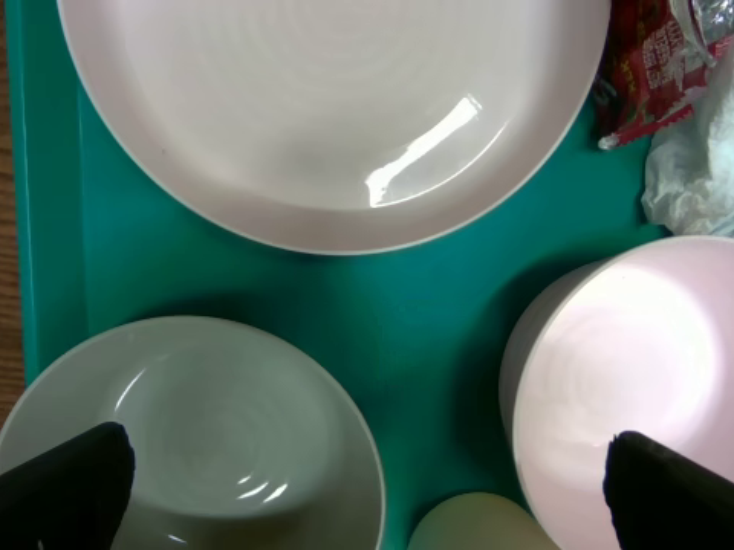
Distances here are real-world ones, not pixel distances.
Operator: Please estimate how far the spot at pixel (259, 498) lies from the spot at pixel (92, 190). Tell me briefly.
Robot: Somewhere around 135 millimeters.
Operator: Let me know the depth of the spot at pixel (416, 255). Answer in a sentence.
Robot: The camera is 195 millimeters from the spot at pixel (416, 255).
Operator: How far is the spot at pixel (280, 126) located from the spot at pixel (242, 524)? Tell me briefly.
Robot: Close to 157 millimeters.
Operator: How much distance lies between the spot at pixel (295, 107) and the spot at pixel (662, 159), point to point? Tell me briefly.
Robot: Roughly 143 millimeters.
